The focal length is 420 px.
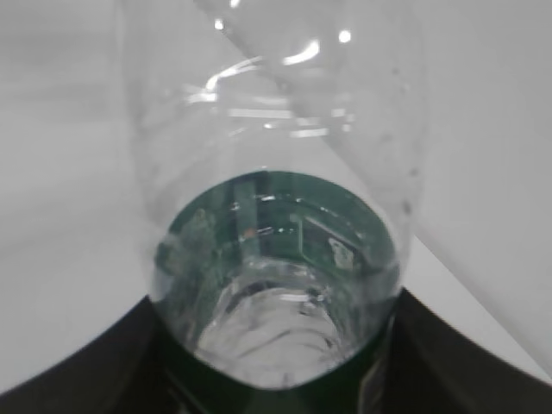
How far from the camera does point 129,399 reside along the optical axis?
67 mm

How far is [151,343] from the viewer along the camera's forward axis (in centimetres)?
8.0

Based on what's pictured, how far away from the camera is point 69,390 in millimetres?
64

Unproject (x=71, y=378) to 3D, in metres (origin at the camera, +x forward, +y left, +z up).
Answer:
(0.068, 0.033, -0.030)

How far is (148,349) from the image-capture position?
0.257 feet

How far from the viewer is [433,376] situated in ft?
0.226

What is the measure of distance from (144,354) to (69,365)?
0.040 ft

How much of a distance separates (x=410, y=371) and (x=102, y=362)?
2.17 inches

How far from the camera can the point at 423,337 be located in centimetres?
8.1

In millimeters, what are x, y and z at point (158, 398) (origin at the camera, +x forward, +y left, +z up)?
(85, 24, -41)

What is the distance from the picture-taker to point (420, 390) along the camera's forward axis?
0.244ft

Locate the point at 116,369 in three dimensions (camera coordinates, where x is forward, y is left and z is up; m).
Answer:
(0.071, 0.027, -0.030)

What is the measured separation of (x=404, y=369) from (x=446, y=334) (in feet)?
0.035

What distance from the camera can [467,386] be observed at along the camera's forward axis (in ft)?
0.212

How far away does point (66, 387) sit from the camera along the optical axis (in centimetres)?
6.5
